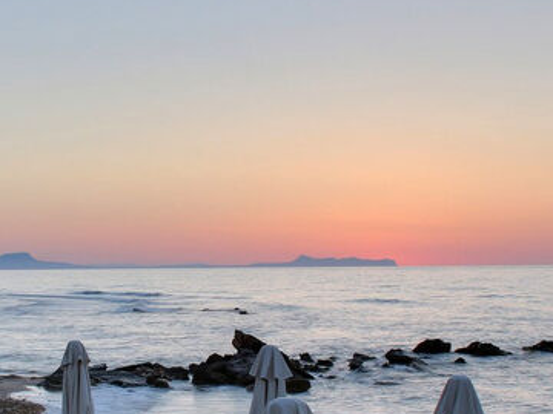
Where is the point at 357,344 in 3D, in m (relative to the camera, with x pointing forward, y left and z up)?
(52.87, -4.65, -8.04)

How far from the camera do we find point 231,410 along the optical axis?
26.9 m

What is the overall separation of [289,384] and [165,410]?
5.40 m

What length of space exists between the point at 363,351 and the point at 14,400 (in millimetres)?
25153

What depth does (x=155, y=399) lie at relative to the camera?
29.1m

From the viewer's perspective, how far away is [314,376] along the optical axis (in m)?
37.1

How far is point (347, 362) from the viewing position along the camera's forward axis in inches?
1679

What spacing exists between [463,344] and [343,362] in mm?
13308

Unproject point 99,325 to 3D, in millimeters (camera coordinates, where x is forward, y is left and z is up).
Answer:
(67237, 13413, -9019)

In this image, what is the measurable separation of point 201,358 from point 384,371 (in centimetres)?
1032

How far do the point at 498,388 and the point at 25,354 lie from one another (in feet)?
74.3

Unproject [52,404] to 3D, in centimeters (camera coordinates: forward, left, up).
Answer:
(2649, 672, -594)

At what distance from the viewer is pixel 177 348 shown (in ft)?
162

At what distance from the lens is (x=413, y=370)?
3915 centimetres

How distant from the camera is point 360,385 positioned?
34.4 m

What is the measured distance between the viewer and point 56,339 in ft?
174

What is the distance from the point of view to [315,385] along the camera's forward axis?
34.4 metres
